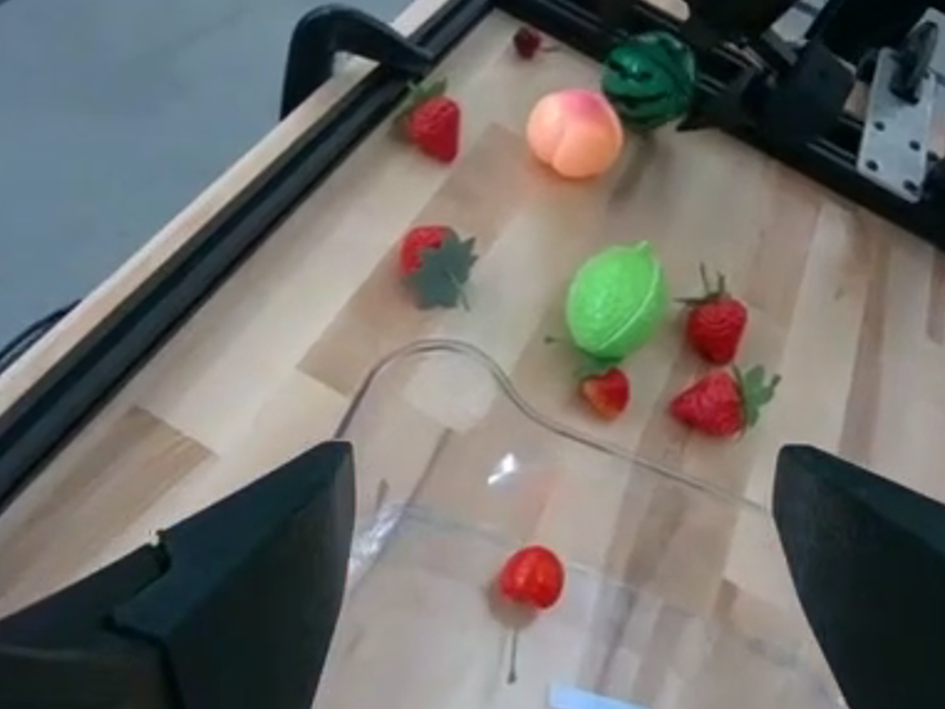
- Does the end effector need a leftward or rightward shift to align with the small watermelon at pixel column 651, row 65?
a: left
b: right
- b: right
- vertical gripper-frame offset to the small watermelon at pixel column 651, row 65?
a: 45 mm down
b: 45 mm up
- b: 45 mm up
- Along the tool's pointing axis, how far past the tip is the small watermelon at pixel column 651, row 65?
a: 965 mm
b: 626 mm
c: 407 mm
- c: 407 mm
